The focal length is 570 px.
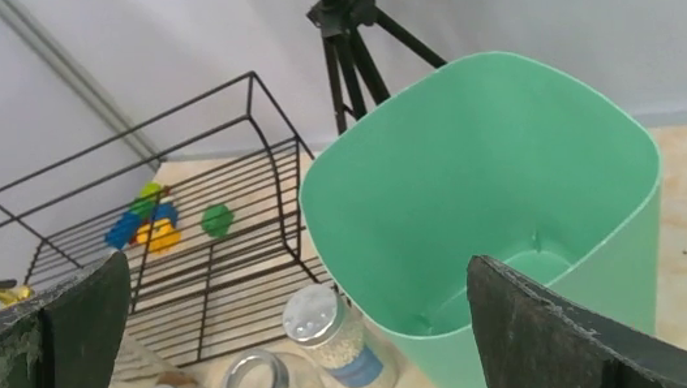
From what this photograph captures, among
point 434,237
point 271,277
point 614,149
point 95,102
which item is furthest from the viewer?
point 95,102

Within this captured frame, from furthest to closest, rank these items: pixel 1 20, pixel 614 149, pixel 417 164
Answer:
pixel 1 20
pixel 417 164
pixel 614 149

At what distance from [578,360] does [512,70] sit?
1.261ft

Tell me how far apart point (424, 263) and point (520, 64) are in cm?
22.4

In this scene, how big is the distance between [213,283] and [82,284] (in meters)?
0.703

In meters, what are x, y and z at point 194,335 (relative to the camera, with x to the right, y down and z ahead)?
(-0.201, 0.190, 0.750)

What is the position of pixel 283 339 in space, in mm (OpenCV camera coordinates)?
(-74, 177, 685)

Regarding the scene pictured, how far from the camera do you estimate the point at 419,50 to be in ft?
1.861

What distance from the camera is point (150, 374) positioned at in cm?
65.2

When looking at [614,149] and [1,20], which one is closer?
[614,149]

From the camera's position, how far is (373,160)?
0.482 m

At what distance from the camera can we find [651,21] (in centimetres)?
60.0

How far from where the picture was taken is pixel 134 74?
921mm

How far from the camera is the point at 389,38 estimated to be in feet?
2.342

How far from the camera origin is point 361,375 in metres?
0.549

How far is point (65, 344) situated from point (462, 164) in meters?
0.452

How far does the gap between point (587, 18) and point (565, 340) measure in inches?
23.90

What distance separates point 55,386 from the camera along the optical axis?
0.332 feet

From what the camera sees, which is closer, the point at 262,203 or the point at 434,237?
the point at 434,237

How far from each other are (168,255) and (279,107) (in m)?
0.298

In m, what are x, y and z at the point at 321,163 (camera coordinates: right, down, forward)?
(-0.018, -0.025, 0.454)

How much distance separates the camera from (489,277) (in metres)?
0.134

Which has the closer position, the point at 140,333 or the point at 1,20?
the point at 140,333
